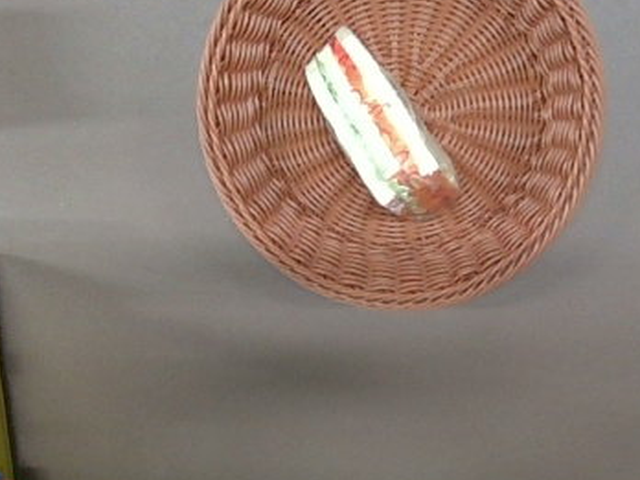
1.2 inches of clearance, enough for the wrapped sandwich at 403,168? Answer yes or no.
no
